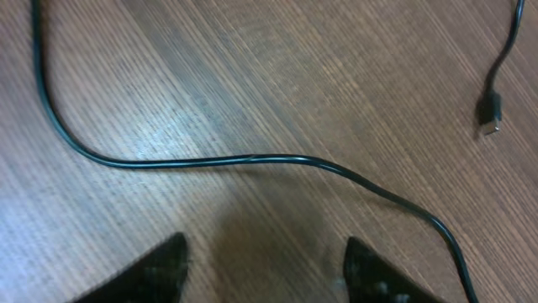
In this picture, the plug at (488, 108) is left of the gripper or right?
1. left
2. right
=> 2.
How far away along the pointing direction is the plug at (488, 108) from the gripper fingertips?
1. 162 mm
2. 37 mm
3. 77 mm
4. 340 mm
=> 3.
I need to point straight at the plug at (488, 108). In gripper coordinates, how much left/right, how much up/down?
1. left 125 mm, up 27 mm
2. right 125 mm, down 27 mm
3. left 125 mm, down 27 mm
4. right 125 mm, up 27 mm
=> 4.
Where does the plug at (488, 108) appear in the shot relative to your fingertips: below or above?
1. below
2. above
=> 2.
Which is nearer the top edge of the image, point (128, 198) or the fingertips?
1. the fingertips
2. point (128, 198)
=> 2.
